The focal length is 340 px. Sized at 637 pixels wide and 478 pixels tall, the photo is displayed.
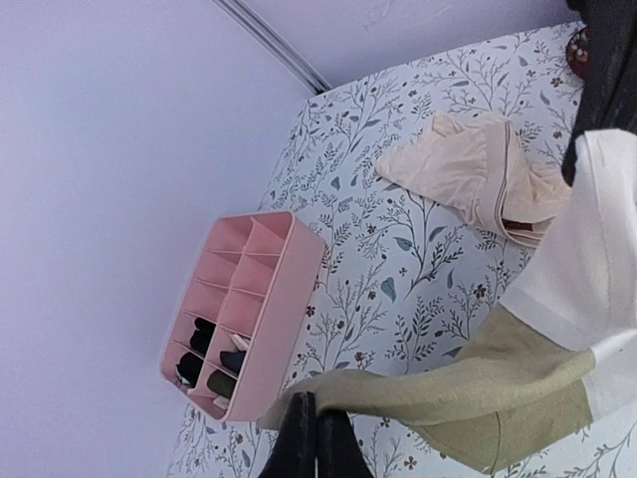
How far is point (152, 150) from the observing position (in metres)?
0.536

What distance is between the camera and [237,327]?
0.501 m

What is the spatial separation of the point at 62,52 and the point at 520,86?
0.720 meters

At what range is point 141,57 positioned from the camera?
1.663 ft

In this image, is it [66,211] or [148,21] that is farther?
[148,21]

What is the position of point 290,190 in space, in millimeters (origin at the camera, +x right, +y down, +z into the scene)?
(-49, -83, 644)

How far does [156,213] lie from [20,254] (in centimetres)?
24.6

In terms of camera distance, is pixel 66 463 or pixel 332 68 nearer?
pixel 66 463

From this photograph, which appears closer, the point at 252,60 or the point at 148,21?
the point at 148,21

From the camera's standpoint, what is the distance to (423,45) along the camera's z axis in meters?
0.602

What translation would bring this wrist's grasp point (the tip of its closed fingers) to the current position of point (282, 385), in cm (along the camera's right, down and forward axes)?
(-4.7, 15.8, 34.5)

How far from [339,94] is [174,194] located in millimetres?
404

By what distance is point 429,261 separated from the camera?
383mm

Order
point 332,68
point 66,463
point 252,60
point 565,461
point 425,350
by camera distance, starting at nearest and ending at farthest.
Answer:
point 565,461 < point 425,350 < point 66,463 < point 252,60 < point 332,68

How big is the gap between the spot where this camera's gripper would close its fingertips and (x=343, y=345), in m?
0.328

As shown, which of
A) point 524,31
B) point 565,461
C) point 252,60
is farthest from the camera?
point 252,60

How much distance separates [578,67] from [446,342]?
39.4 centimetres

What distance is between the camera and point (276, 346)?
428 mm

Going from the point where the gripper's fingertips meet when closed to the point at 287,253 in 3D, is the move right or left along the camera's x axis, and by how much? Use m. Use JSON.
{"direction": "left", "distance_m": 0.038}

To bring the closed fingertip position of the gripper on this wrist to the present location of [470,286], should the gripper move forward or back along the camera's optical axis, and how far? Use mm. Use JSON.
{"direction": "forward", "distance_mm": 241}

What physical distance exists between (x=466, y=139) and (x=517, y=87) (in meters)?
0.127

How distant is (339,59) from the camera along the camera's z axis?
2.349 ft

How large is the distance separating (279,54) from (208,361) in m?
0.670

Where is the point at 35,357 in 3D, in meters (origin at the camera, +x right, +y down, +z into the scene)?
(-0.434, 0.190, 0.378)

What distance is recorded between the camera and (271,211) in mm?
494

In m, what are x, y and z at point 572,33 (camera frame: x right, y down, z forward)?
(0.394, -0.308, 0.353)

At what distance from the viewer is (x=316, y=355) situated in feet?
1.404
